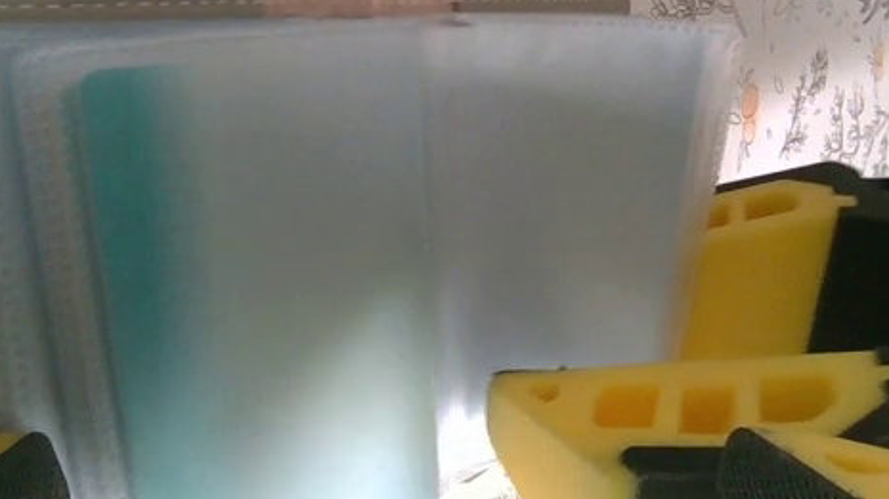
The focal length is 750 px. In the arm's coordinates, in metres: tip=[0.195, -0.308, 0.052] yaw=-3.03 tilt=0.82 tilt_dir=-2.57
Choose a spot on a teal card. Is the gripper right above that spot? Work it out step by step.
Teal card: at (144, 364)
Spot straight below the gripper: (253, 396)
Offset right in the image ≈ -0.017 m
Offset up in the image ≈ 0.009 m
Image right, in the arm's axes = (cos(yaw), sin(yaw)) = (cos(-3.03), sin(-3.03)) = (-0.994, -0.111)
Image up, in the arm's axes = (-sin(yaw), cos(yaw)) = (0.111, -0.994)
Move = offset right × image right + offset up × image up = -0.017 × (-0.994, -0.111) + 0.009 × (0.111, -0.994) = (0.018, -0.007) m
New position = tip + move = (0.195, -0.308) + (0.018, -0.007) = (0.213, -0.315) m
Distance to move = √(0.018² + (-0.007)²) = 0.019 m
Lined up (within 0.02 m)? 0.019 < 0.02, so yes
